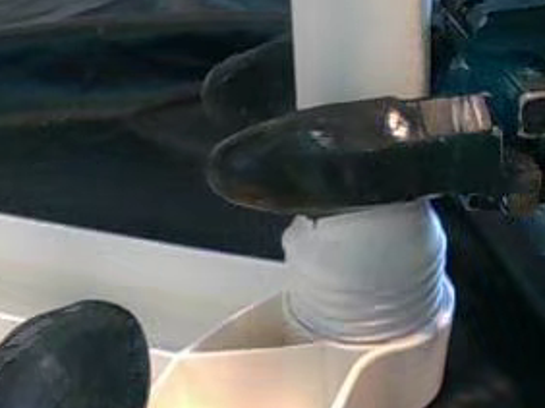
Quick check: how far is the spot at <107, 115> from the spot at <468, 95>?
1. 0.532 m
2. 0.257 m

2

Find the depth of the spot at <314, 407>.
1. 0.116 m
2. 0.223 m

2

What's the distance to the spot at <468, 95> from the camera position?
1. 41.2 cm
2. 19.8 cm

2

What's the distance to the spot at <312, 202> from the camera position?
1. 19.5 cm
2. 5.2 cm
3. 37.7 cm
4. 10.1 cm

1

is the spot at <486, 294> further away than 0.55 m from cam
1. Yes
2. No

2

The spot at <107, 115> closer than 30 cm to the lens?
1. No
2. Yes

1

